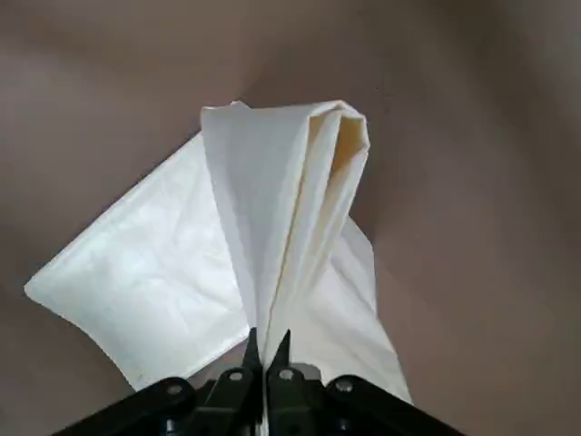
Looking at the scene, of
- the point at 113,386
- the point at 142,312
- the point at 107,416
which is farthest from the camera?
the point at 113,386

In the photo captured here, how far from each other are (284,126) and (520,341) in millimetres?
512

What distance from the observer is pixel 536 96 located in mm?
407

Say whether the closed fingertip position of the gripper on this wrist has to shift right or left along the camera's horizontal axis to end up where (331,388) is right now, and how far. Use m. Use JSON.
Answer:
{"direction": "right", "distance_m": 0.020}

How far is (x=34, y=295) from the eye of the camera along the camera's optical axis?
1.523ft

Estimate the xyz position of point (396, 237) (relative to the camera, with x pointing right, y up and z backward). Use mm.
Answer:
(134, -23, -451)

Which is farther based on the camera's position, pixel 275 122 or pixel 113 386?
pixel 113 386

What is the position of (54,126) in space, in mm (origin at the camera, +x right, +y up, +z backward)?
(-292, 114, -428)

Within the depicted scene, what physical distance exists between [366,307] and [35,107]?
0.478 metres

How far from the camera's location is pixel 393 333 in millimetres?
483

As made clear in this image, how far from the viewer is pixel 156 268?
45.8 centimetres

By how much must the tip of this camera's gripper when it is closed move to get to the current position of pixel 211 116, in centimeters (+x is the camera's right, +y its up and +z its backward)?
(-3.8, 11.4, -4.7)

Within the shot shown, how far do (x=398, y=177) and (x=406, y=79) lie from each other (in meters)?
0.114

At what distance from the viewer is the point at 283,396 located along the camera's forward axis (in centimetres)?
9.8

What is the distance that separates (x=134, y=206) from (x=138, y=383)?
262mm

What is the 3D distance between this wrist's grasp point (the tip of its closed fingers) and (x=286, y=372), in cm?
4.5

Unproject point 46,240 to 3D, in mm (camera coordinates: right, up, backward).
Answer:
(-324, -27, -462)

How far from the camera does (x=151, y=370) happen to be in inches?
19.50

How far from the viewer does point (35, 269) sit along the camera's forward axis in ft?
1.548

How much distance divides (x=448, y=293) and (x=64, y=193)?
51.7 centimetres

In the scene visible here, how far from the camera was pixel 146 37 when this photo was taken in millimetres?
402

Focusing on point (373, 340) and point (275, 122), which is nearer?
point (275, 122)

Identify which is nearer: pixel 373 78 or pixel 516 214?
pixel 373 78

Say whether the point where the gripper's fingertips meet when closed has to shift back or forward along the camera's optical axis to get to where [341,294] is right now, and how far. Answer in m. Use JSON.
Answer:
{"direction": "forward", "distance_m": 0.278}

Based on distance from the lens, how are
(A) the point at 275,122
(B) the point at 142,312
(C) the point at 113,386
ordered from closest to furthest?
(A) the point at 275,122, (B) the point at 142,312, (C) the point at 113,386

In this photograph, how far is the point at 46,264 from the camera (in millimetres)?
459

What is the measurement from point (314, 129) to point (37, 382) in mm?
605
